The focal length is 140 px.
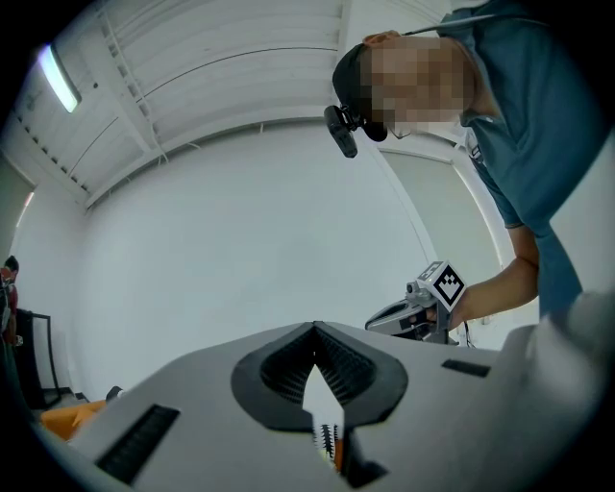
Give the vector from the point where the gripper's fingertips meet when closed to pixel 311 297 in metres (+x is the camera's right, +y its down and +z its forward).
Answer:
(0.008, 0.164, 0.490)

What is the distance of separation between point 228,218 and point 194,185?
1.501 ft

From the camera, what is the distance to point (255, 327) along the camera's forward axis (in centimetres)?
55.0

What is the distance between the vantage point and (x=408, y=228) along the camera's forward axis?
2.396ft

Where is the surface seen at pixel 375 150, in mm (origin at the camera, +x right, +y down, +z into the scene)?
(545, -785, 988)

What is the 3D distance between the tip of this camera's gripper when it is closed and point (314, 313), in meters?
0.52

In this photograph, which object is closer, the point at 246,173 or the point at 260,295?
the point at 260,295

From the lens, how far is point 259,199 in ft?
2.54

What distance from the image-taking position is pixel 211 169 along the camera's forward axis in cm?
86.8

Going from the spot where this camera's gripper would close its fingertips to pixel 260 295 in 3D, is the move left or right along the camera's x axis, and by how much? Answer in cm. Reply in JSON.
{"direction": "left", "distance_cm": 21.4}

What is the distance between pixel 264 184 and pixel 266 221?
260mm

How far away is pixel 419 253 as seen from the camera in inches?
26.63

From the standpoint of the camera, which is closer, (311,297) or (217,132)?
(311,297)

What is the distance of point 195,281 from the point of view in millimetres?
604

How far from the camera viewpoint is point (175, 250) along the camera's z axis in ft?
2.14

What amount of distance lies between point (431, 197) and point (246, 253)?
1572 millimetres

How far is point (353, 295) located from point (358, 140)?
3.957 feet

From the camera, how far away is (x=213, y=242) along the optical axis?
0.68 meters

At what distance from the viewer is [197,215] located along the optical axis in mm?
732

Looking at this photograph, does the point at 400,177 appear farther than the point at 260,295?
Yes

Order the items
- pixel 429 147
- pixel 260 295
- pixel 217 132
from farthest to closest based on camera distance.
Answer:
pixel 429 147 > pixel 217 132 > pixel 260 295

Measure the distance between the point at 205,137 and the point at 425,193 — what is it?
2129 millimetres

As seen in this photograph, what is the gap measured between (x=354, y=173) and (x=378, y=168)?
21.5 cm

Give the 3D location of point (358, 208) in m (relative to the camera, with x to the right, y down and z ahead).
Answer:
(0.281, -0.215, 0.764)

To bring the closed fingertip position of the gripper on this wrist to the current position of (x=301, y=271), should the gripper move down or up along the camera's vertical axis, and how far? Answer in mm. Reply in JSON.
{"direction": "down", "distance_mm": 57}

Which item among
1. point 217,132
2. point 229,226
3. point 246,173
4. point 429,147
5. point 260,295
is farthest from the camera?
point 429,147

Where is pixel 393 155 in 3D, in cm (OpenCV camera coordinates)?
(89.3, -96.0, 123.8)
